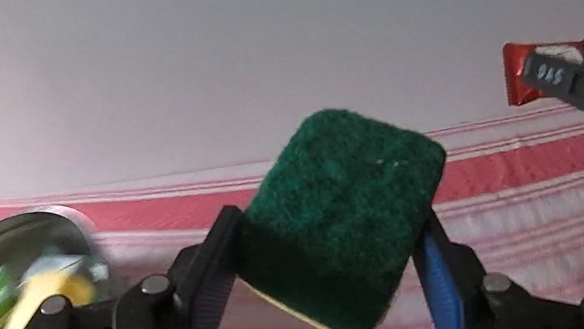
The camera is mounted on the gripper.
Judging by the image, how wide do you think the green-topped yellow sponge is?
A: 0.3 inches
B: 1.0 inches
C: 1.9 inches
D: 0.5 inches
C
